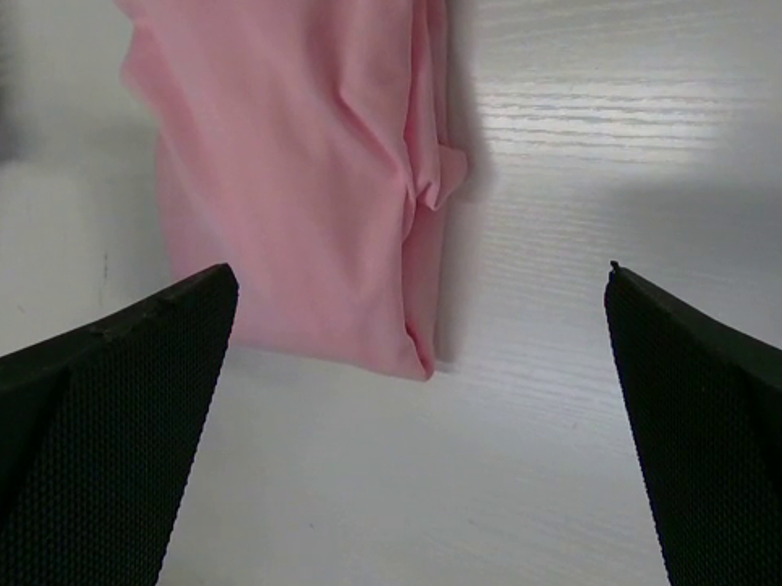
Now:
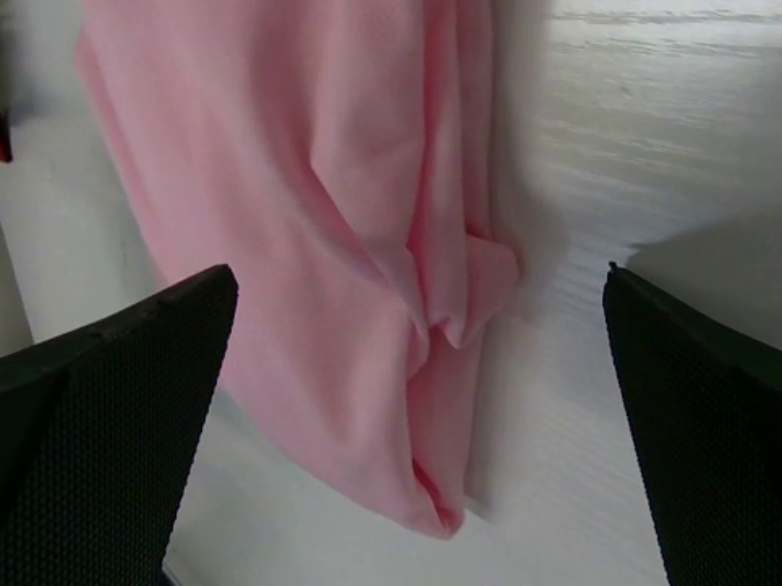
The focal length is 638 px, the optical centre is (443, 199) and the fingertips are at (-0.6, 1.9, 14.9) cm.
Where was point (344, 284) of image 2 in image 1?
[359, 170]
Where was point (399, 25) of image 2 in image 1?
[401, 4]
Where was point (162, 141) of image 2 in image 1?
[225, 99]
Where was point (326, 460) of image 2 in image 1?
[341, 312]
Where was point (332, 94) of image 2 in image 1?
[356, 48]
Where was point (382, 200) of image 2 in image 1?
[388, 110]
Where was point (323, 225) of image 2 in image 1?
[349, 128]
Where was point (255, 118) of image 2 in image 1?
[305, 65]
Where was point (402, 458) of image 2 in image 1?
[397, 297]
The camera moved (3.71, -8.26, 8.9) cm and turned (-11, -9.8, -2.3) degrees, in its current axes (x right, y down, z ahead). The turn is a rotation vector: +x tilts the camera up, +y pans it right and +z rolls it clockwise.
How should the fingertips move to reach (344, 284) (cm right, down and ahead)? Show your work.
Match in image 1: (359, 170)
Lens distortion: small
Corrected for the turn = (359, 170) rotated by (11, 9.8, 2.3) degrees = (472, 44)
Parallax in y = 44 − 284 = -240 px
Pixels from centre = 44 − 199 = -155 px
Depth = (focal length × move down − pixels from centre × move ahead) ÷ parallax = (638 × (-8.26) − (-155) × 8.9) ÷ (-240) = (-5269.88 − (-1379.5)) ÷ (-240) = -3890.38 ÷ (-240) = 16.2 cm
Right of the camera = (x − centre x) × depth ÷ focal length = (344 − 443) × 16.2 ÷ 638 = -2.5 cm
Down from the camera = (y − centre y) × depth ÷ focal length = (284 − 199) × 16.2 ÷ 638 = 2.2 cm
Offset = (right, down, depth) − fingertips = (-2.5, 2.2, 16.2) − (-0.6, 1.9, 14.9) = (-1.9, 0.3, 1.3) cm
Would the fingertips close on that exact spot? maybe
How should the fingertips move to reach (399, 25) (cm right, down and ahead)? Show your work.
Match in image 1: (401, 4)
Lens distortion: small
Corrected for the turn = (401, 4) rotated by (11, 9.8, 2.3) degrees = (523, -141)
Parallax in y = -141 − 25 = -166 px
Pixels from centre = -141 − 199 = -340 px
Depth = (focal length × move down − pixels from centre × move ahead) ÷ parallax = (638 × (-8.26) − (-340) × 8.9) ÷ (-166) = (-5269.88 − (-3026)) ÷ (-166) = -2243.88 ÷ (-166) = 13.5 cm
Right of the camera = (x − centre x) × depth ÷ focal length = (399 − 443) × 13.5 ÷ 638 = -0.9 cm
Down from the camera = (y − centre y) × depth ÷ focal length = (25 − 199) × 13.5 ÷ 638 = -3.7 cm
Offset = (right, down, depth) − fingertips = (-0.9, -3.7, 13.5) − (-0.6, 1.9, 14.9) = (-0.3, -5.6, -1.4) cm
Would the fingertips close on that exact spot? no
